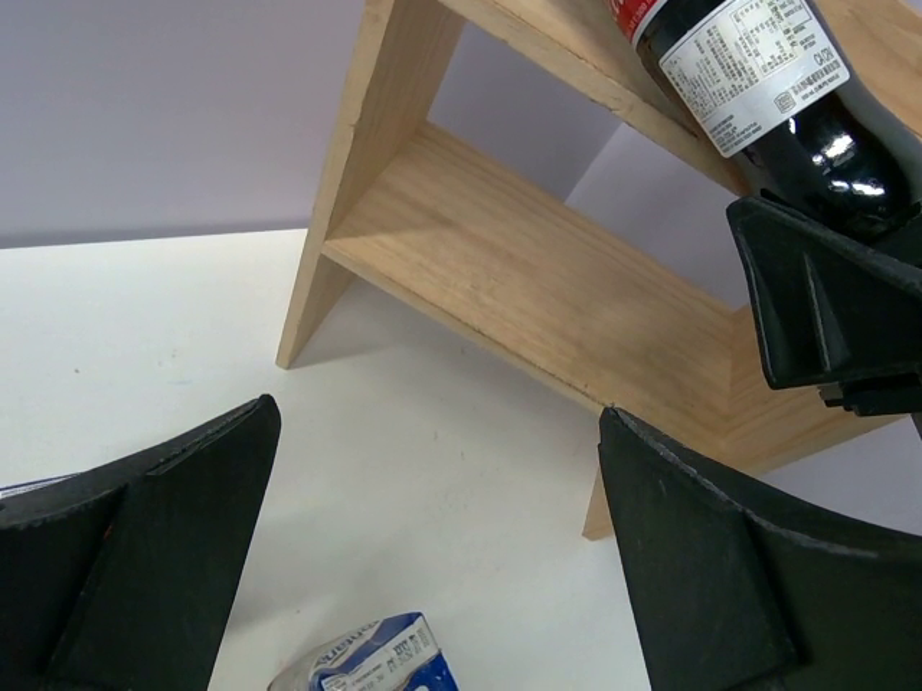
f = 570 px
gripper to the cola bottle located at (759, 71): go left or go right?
right

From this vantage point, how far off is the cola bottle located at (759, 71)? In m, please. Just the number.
0.216

